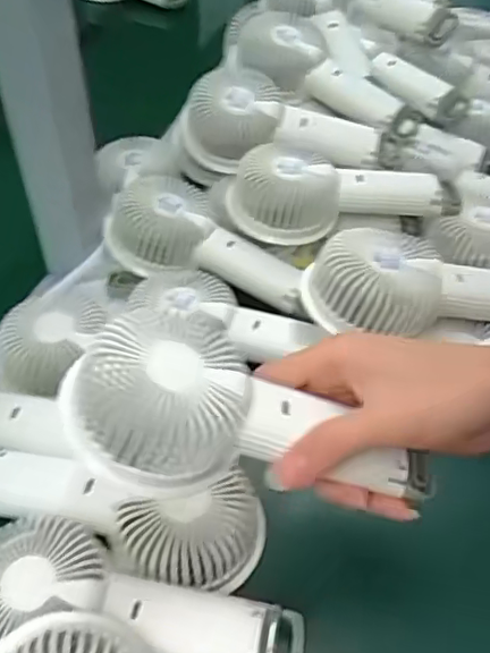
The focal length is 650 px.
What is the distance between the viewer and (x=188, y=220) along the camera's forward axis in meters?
0.503

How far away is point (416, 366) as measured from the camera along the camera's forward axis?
1.052 ft

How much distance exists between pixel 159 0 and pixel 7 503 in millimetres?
766

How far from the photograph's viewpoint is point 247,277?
502 mm

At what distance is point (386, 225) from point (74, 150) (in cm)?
25.9

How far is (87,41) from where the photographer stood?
0.932 meters

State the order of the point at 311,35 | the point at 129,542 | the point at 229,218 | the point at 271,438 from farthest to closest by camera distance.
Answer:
the point at 311,35 > the point at 229,218 > the point at 129,542 > the point at 271,438

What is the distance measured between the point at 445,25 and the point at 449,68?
0.042 m

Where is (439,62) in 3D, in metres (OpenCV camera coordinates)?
(0.194, -0.265, 0.661)

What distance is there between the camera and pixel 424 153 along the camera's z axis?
1.906ft

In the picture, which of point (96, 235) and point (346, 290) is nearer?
point (346, 290)

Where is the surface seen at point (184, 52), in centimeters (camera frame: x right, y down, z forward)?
(-9.1, -40.9, 95.3)

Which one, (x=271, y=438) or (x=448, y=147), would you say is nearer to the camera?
(x=271, y=438)

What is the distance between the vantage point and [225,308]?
1.547 ft

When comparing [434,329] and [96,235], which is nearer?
[434,329]

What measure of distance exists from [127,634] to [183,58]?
2.797 feet

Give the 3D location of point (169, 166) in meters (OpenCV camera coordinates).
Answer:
(-0.069, -0.147, 0.585)

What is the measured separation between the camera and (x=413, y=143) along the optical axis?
57.5 centimetres

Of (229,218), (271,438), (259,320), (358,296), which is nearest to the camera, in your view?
(271,438)

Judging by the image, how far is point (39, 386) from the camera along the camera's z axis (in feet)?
1.442

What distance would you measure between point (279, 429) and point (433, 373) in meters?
0.079

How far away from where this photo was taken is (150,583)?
34.9 cm

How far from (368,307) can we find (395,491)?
0.434 ft
